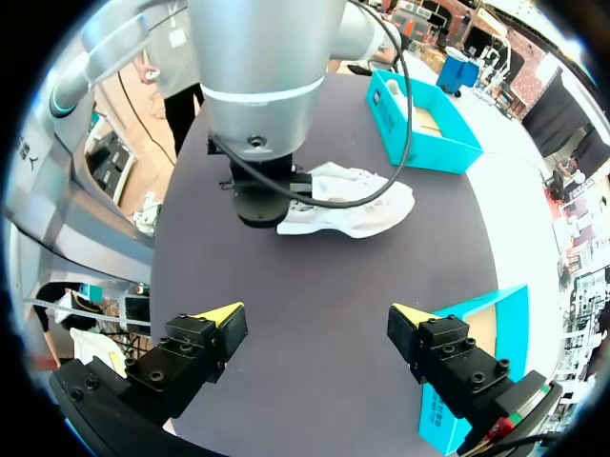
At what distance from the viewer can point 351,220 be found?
1.227ft

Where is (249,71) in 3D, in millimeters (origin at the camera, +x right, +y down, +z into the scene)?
(-41, -96, 84)

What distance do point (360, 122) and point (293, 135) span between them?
540 millimetres

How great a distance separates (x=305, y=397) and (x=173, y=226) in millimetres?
503

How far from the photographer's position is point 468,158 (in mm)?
464

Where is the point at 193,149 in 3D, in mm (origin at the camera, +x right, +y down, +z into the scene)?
(-387, -266, 498)

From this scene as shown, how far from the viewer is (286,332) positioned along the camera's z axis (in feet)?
1.189

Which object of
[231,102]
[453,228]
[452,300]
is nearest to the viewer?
[231,102]

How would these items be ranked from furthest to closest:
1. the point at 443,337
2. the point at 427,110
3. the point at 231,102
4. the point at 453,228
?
the point at 427,110 → the point at 453,228 → the point at 231,102 → the point at 443,337

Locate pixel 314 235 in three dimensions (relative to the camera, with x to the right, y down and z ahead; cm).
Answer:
(-0.9, 0.3, 43.6)

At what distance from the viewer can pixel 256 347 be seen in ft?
1.132

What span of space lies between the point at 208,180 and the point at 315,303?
1.338 ft

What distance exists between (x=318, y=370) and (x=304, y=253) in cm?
25.2

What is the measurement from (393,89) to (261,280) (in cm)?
72.1

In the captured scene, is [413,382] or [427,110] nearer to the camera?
[413,382]

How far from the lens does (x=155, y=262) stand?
377mm

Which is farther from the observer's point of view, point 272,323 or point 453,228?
point 453,228

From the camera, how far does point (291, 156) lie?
0.669 feet

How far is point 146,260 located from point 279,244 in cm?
67.4

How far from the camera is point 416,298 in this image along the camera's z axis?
1.326 feet

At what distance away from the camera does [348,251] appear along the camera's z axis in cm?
43.0

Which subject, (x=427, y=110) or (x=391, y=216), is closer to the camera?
(x=391, y=216)

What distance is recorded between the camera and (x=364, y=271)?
417 millimetres
